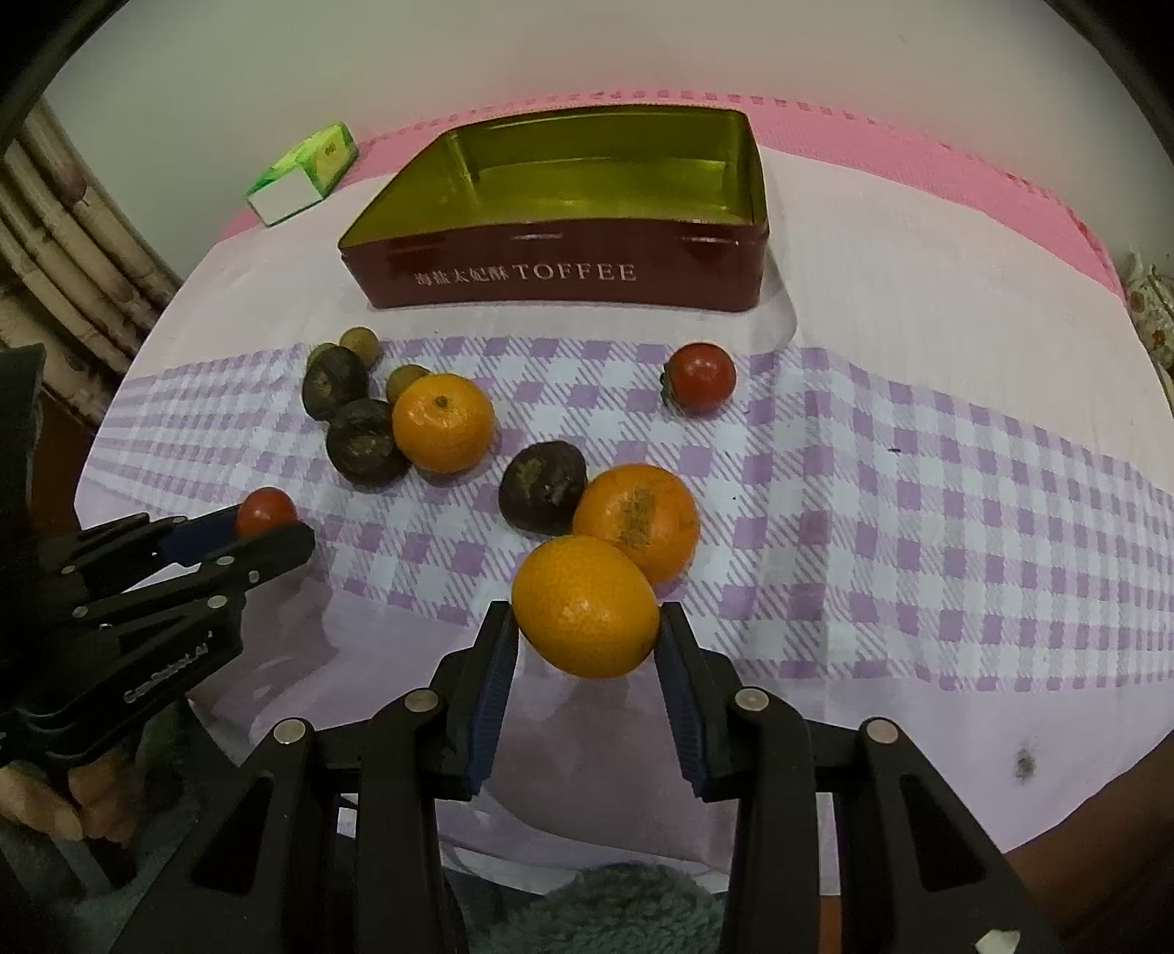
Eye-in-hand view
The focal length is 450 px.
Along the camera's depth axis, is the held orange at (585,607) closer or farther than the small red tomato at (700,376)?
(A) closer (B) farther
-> (A) closer
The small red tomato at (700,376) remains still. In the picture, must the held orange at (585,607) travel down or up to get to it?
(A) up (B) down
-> (A) up
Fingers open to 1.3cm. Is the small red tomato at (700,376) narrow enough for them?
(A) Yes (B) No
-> (B) No
